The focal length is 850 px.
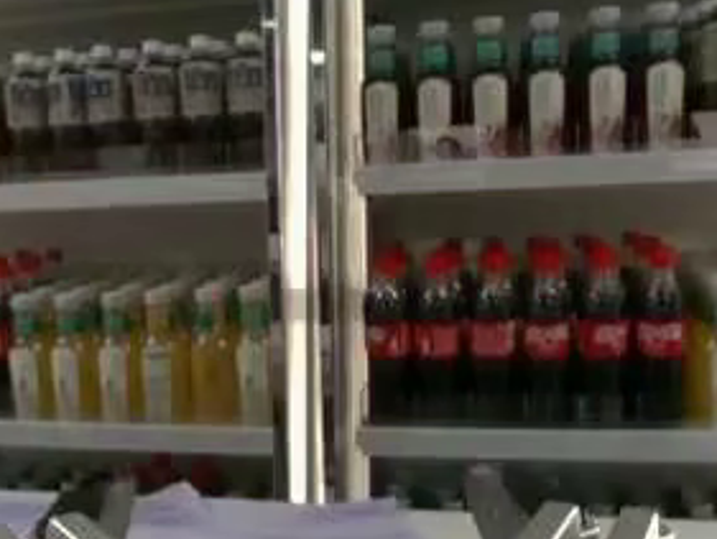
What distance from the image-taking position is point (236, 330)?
3.973ft

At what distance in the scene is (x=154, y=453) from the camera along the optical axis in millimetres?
1319

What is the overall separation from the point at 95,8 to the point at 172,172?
39.6 centimetres

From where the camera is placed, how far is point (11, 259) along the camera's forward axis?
1.325 meters

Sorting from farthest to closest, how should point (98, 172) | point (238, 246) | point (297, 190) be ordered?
point (238, 246), point (98, 172), point (297, 190)

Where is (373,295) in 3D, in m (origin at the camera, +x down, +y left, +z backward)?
(0.035, -0.018, -1.139)

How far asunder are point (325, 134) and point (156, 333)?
376 millimetres

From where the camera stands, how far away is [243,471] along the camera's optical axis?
1.346 meters

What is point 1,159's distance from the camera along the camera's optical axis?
126.5 cm

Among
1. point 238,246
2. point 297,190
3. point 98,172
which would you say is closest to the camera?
point 297,190

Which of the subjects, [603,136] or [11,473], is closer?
[603,136]

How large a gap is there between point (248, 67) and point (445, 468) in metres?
0.666

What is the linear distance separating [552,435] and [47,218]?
0.997m

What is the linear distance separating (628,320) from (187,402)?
0.615m

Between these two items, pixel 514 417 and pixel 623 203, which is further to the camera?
pixel 623 203

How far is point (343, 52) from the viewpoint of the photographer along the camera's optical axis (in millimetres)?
1125

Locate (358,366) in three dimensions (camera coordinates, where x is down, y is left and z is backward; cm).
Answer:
(13.2, 0.3, -115.0)

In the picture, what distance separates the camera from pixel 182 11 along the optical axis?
57.40 inches

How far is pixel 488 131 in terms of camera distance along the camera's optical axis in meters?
1.165

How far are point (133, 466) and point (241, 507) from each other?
2.623ft

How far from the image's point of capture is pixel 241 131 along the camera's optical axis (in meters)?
1.222

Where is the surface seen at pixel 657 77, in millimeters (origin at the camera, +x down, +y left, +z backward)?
(-242, -376, -1124)
